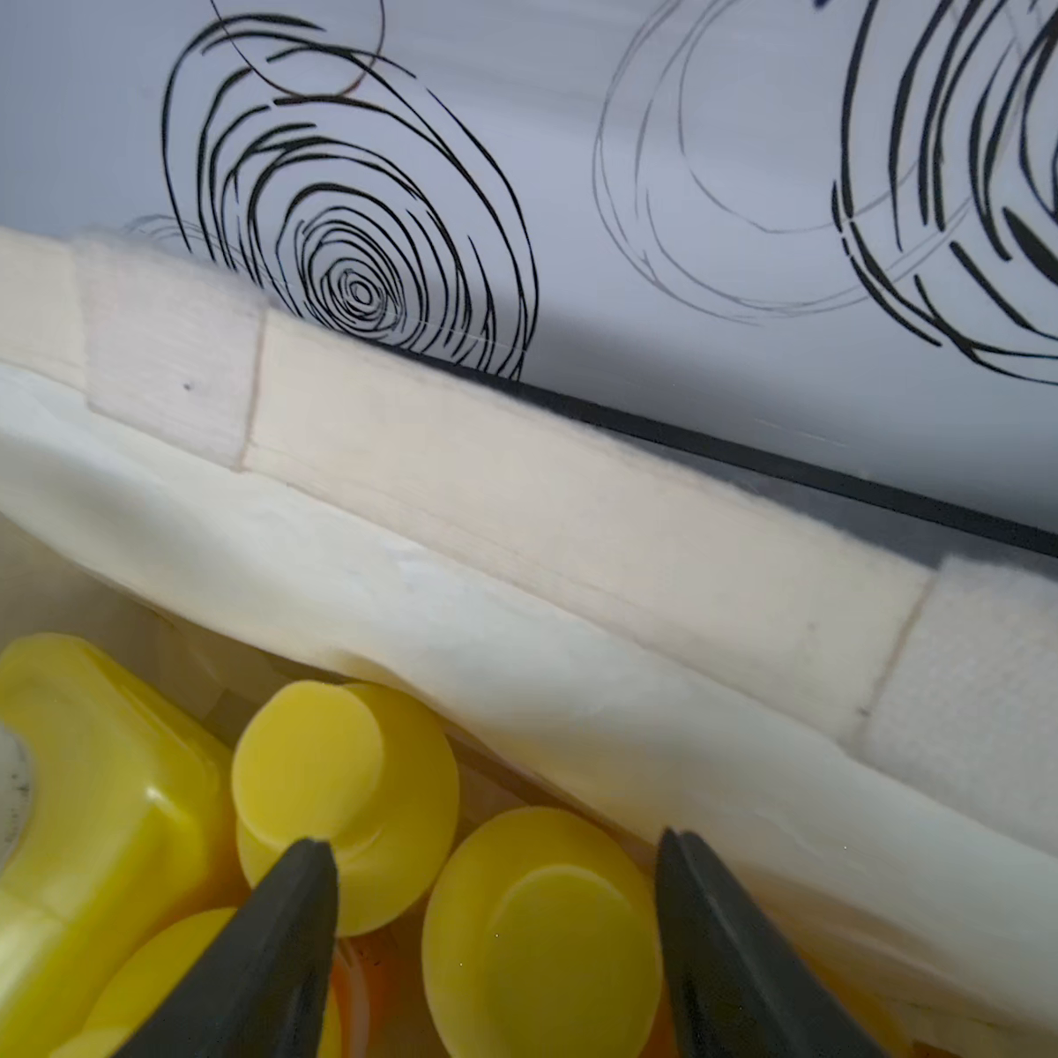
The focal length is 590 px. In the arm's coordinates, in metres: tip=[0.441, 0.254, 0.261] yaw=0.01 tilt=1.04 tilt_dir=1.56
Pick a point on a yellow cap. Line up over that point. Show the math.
Yellow cap: pixel (345, 773)
Going straight down, the gripper lands at: (491, 882)
Error right in the image ≈ -0.028 m
Error up in the image ≈ 0.014 m
Image right, in the arm's axes = (cos(yaw), sin(yaw)) = (cos(0.01), sin(0.01)) = (1.000, 0.010)
Image up, in the arm's axes = (-sin(yaw), cos(yaw)) = (-0.010, 1.000)
Move = error right × image right + error up × image up = -0.028 × (1.000, 0.010) + 0.014 × (-0.010, 1.000) = (-0.028, 0.014) m
Target = tip + move = (0.441, 0.254) + (-0.028, 0.014) = (0.413, 0.268) m
Distance to move = √((-0.028)² + 0.014²) = 0.031 m
Lined up to begin with (within 0.02 m)? 0.031 ≥ 0.02, so no
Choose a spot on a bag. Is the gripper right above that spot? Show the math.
Bag: pixel (967, 758)
Going straight down, the gripper lands at: (491, 882)
Error right in the image ≈ 0.074 m
Error up in the image ≈ 0.014 m
Image right, in the arm's axes = (cos(yaw), sin(yaw)) = (cos(0.01), sin(0.01)) = (1.000, 0.010)
Image up, in the arm's axes = (-sin(yaw), cos(yaw)) = (-0.010, 1.000)
Move = error right × image right + error up × image up = 0.074 × (1.000, 0.010) + 0.014 × (-0.010, 1.000) = (0.074, 0.015) m
Target = tip + move = (0.441, 0.254) + (0.074, 0.015) = (0.515, 0.269) m
Distance to move = √(0.074² + 0.015²) = 0.076 m
Lined up (within 0.02 m)? 0.076 ≥ 0.02, so no
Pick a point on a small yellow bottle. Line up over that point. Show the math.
Small yellow bottle: pixel (92, 835)
Going straight down, the gripper lands at: (491, 882)
Error right in the image ≈ -0.082 m
Error up in the image ≈ 0.006 m
Image right, in the arm's axes = (cos(yaw), sin(yaw)) = (cos(0.01), sin(0.01)) = (1.000, 0.010)
Image up, in the arm's axes = (-sin(yaw), cos(yaw)) = (-0.010, 1.000)
Move = error right × image right + error up × image up = -0.082 × (1.000, 0.010) + 0.006 × (-0.010, 1.000) = (-0.082, 0.005) m
Target = tip + move = (0.441, 0.254) + (-0.082, 0.005) = (0.359, 0.259) m
Distance to move = √((-0.082)² + 0.005²) = 0.082 m
Lined up to begin with (within 0.02 m)? 0.082 ≥ 0.02, so no
